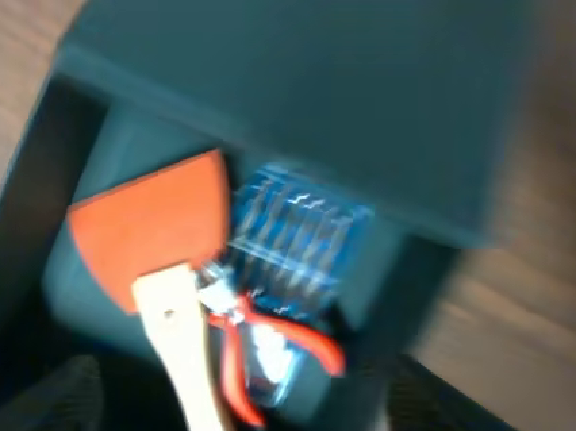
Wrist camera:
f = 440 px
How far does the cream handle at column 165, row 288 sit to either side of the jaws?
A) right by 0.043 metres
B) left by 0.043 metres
B)

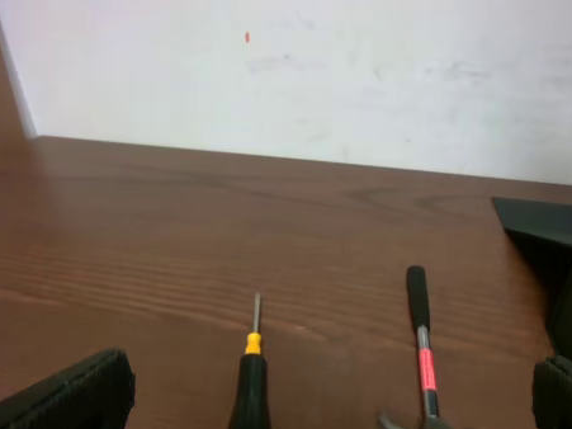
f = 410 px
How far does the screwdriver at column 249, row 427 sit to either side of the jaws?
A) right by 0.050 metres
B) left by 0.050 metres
B)

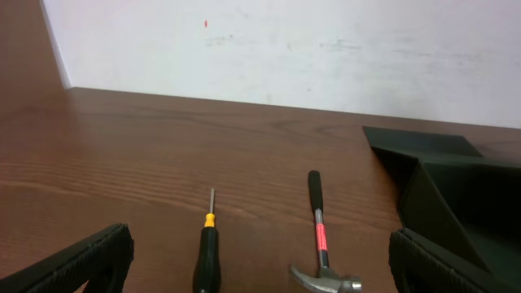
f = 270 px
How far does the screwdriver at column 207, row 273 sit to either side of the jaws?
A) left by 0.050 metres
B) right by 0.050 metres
A)

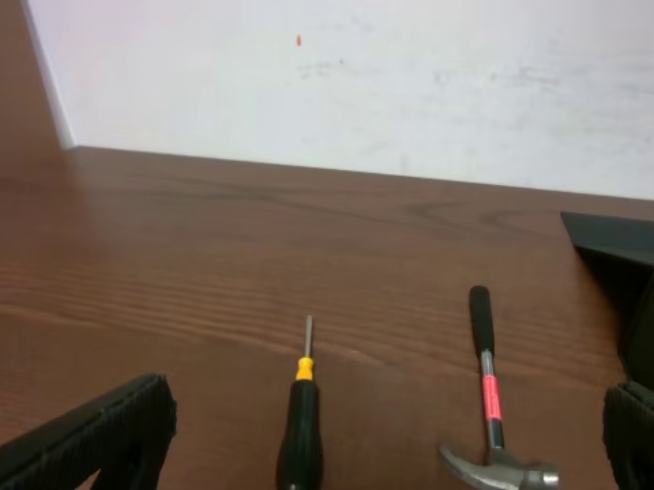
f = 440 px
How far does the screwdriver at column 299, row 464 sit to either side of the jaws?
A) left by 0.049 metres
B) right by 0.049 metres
A)

